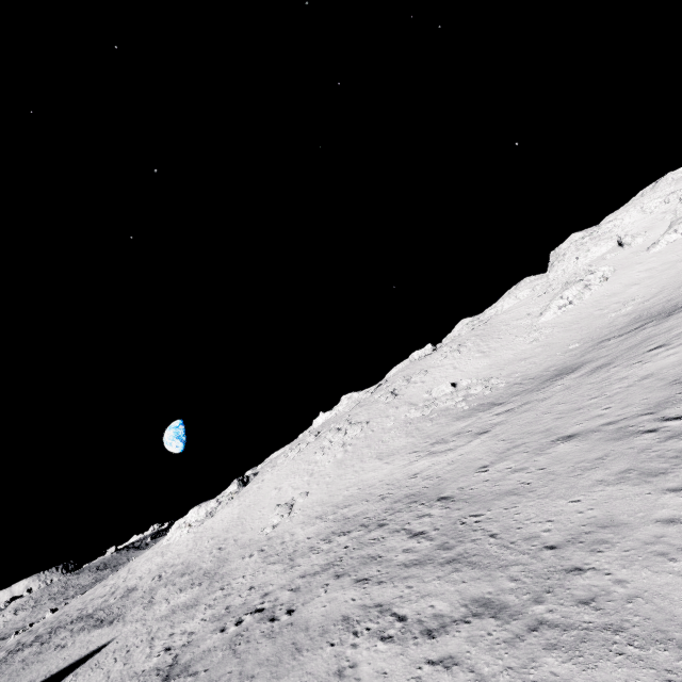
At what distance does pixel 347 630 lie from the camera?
11.3m

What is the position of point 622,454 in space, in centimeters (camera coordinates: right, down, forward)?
(1050, 423, 1270)

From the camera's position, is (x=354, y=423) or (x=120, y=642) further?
(x=354, y=423)

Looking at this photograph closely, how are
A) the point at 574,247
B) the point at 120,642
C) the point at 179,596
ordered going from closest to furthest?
the point at 120,642, the point at 179,596, the point at 574,247

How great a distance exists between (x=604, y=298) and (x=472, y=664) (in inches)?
1793

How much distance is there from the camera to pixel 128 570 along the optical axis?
48.4 m

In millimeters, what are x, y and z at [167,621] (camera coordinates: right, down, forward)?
(-11830, 19184, 23297)

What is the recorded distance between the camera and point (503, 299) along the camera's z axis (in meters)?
65.6

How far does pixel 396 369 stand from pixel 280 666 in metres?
55.6

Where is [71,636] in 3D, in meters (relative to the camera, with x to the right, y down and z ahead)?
(-23.20, 25.50, 29.41)

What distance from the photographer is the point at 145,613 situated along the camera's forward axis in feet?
88.7

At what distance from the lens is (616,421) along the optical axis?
15.2 m

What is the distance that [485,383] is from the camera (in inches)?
1415

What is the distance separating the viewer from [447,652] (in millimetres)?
8617

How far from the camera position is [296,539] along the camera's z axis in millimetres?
25297

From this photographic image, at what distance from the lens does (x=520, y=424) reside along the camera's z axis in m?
21.4

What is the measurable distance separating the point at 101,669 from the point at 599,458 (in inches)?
1185

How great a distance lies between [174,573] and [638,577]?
38.3 m

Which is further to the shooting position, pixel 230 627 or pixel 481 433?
pixel 481 433

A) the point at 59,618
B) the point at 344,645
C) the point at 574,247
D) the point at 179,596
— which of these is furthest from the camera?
the point at 574,247

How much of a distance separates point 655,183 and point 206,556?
3503 inches

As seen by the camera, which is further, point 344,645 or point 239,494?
point 239,494

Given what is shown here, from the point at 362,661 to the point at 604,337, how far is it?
33.5m
